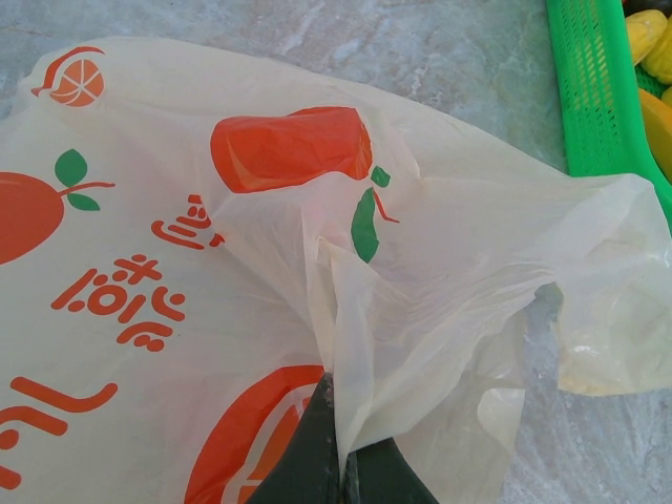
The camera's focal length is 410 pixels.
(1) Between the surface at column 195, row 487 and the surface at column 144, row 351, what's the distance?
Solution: I'd say 8.0 cm.
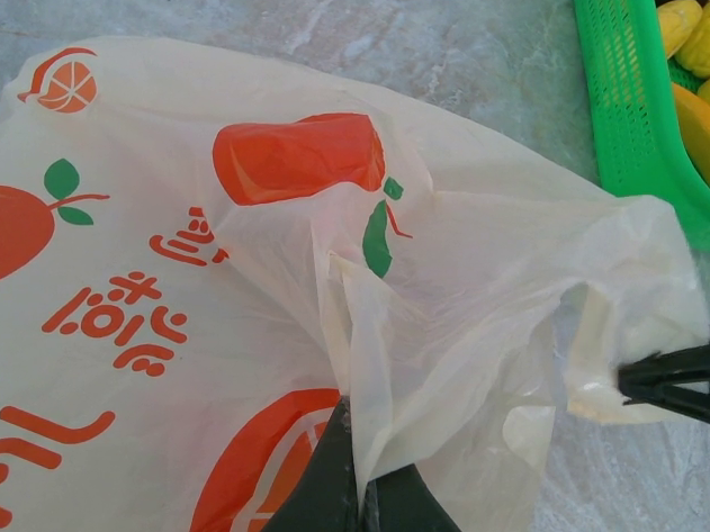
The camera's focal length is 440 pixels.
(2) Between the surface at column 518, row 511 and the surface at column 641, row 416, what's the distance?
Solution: I'd say 11.8 cm.
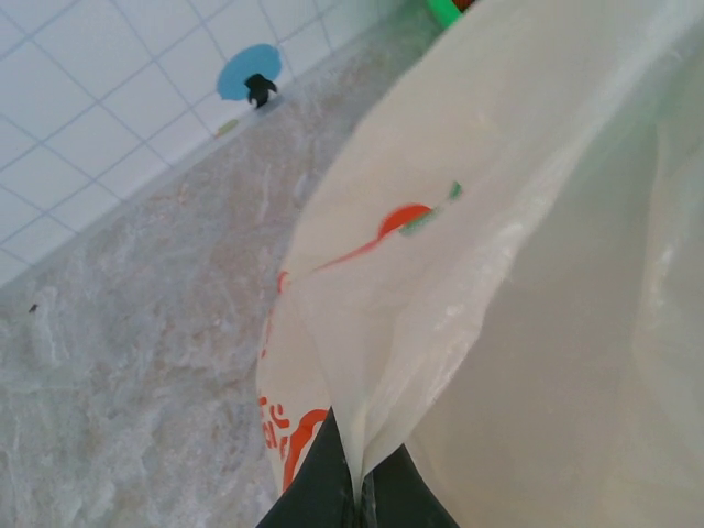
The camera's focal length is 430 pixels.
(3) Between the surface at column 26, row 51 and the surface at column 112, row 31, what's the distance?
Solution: I'd say 7.8 cm.
